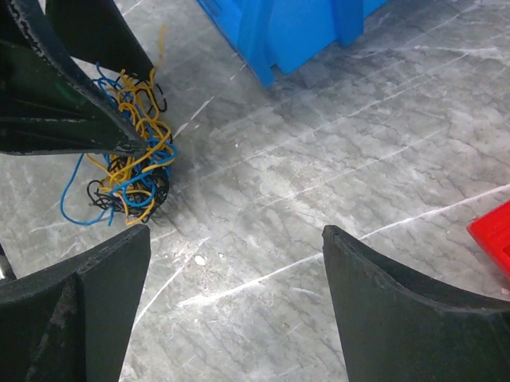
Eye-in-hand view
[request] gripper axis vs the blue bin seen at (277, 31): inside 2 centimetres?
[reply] No
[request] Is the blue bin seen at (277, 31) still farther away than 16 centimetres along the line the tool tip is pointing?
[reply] No
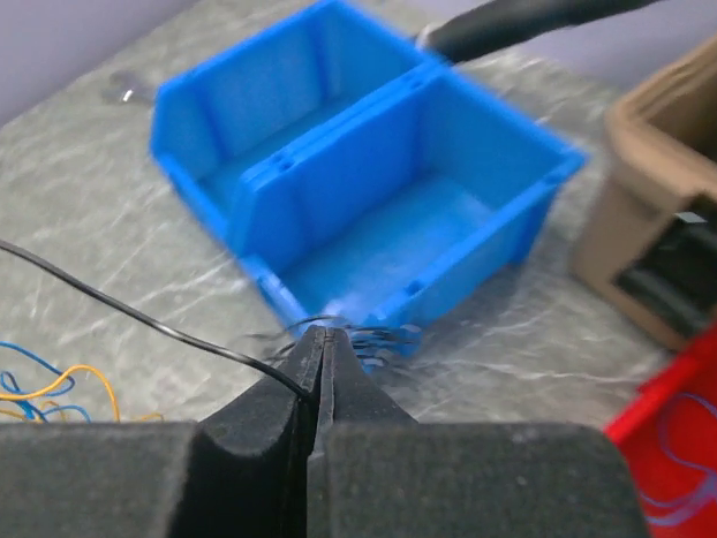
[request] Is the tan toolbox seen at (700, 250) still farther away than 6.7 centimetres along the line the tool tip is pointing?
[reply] Yes
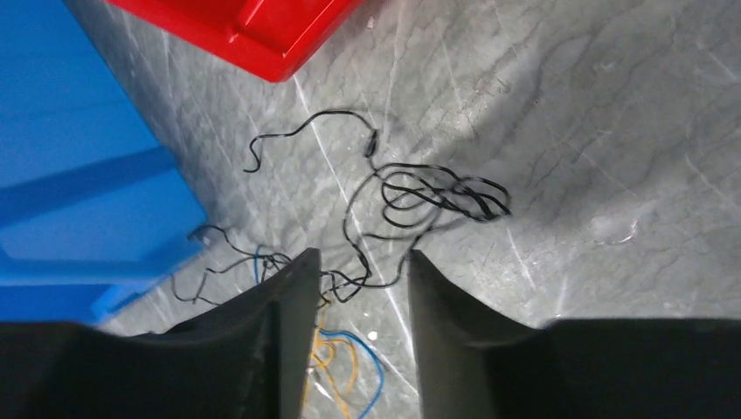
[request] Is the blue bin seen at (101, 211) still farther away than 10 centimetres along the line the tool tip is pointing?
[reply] No
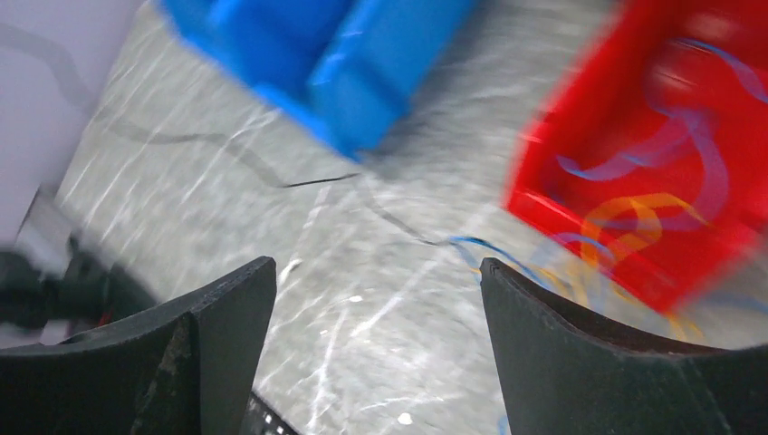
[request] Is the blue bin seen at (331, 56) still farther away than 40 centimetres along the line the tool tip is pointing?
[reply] No
